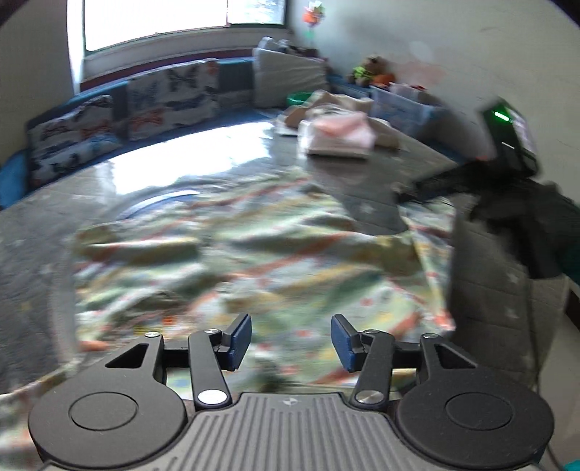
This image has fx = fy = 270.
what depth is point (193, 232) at 11.4 in
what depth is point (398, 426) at 1.8 in
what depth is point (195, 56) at 63.5 in
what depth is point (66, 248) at 10.4 in
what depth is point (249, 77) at 64.1 in
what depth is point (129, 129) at 51.5 in
